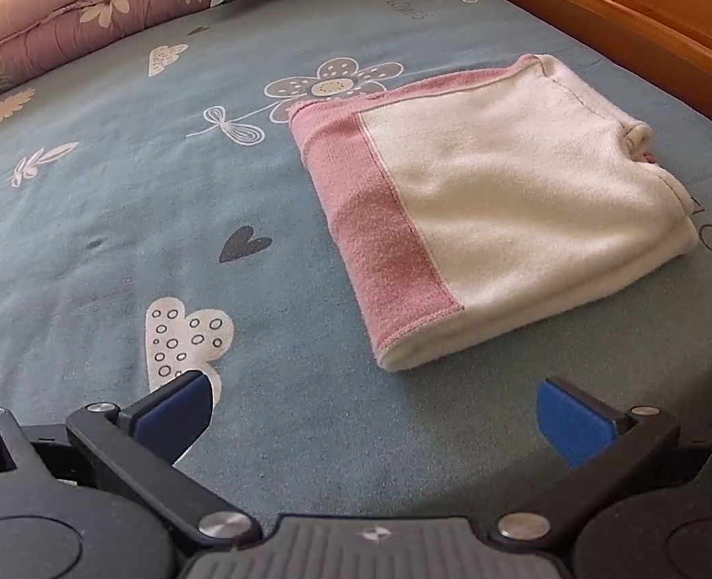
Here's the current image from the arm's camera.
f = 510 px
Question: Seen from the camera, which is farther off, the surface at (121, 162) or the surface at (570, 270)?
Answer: surface at (121, 162)

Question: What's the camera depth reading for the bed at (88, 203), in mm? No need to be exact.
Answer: 473

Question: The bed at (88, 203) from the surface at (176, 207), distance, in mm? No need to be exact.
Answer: 122

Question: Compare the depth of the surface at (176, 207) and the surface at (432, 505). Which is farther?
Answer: surface at (176, 207)

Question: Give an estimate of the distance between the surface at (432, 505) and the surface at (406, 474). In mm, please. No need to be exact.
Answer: 22

